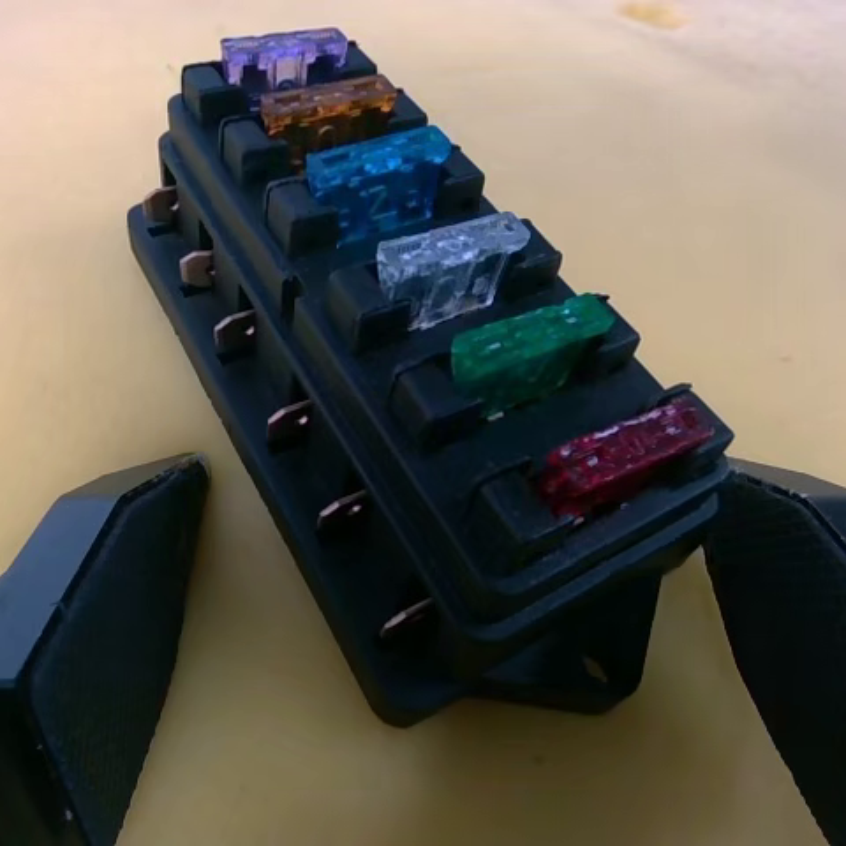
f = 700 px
1. Should the purple fuse seen at (284,57) be slid right or left to be centred horizontally, assuming the camera doesn't move?
A: right
B: left
A
2. Considering only horizontal position, should the red fuse seen at (598,471) be moved right or left to be centred in the frame?
A: left
B: right
A
3. in the frame, does the orange fuse seen at (316,118) sit left or right of the red fuse seen at (598,471)?
A: right
B: left
B
4. Looking at the picture, would you say the green fuse seen at (508,362) is left or right of the orange fuse seen at (316,118)?
A: right
B: left
A
5. If someone dragged the purple fuse seen at (284,57) to the red fuse seen at (598,471), would that drag bring the object closer to the camera or farther from it?
A: farther
B: closer
B
6. From the red fuse seen at (598,471), is the purple fuse seen at (284,57) down or up in the frame?
A: up
B: down
A
